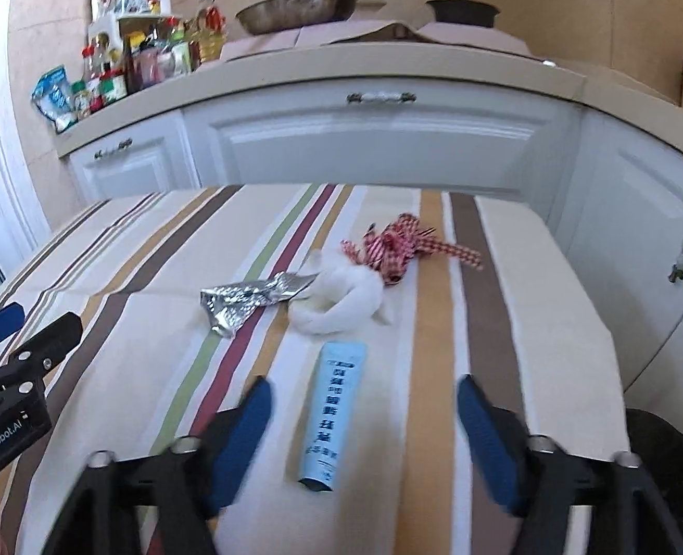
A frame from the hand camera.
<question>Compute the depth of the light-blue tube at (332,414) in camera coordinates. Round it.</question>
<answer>Estimated at 13 centimeters.</answer>
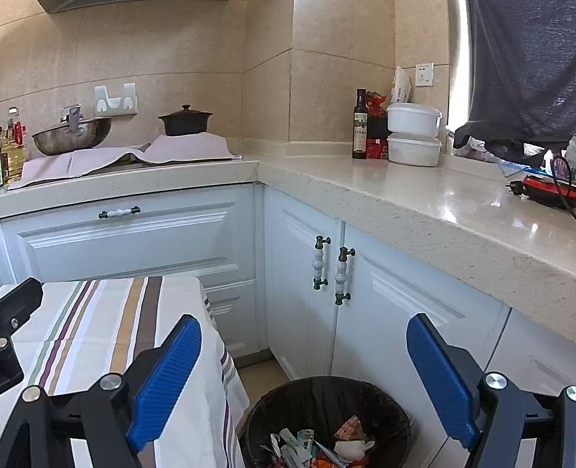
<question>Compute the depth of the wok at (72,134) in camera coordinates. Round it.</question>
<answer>Estimated at 76 centimeters.</answer>
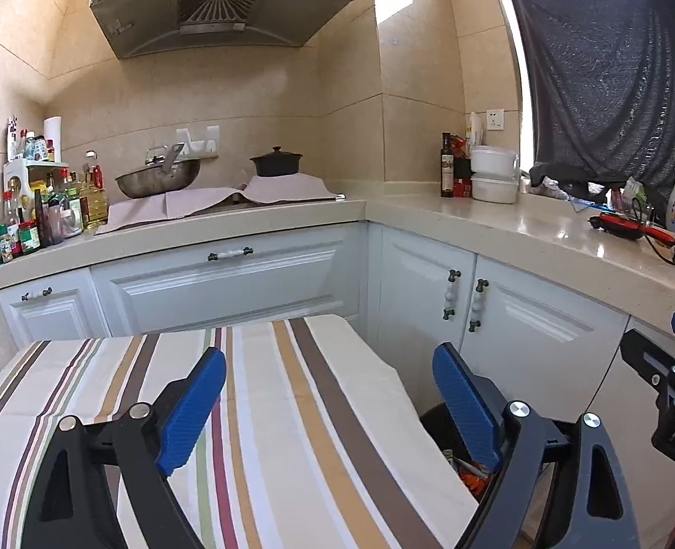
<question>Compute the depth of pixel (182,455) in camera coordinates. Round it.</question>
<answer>Estimated at 7 centimeters.</answer>
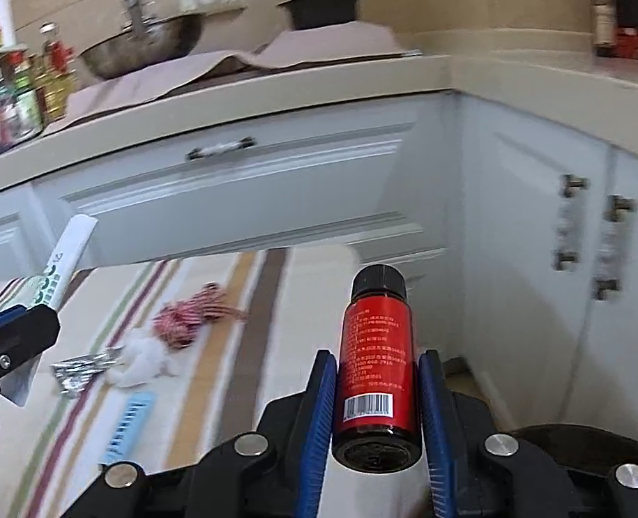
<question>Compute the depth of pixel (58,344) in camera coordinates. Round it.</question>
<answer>Estimated at 39 centimeters.</answer>
